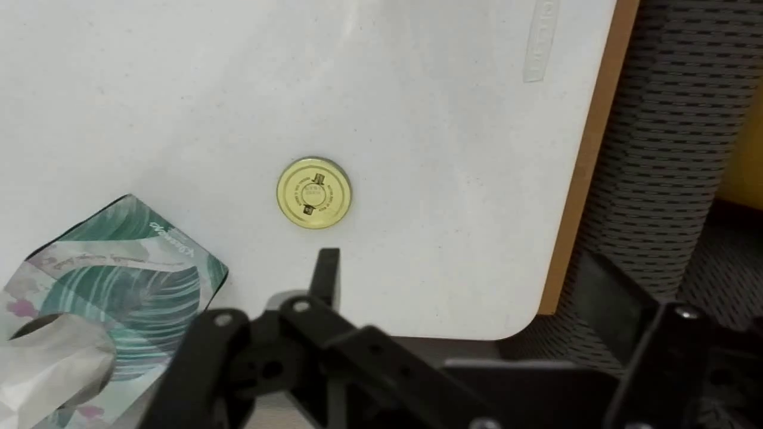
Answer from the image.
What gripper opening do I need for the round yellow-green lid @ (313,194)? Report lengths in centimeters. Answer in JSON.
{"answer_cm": 6.5}
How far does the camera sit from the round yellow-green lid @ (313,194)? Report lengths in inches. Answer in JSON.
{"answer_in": 15.2}
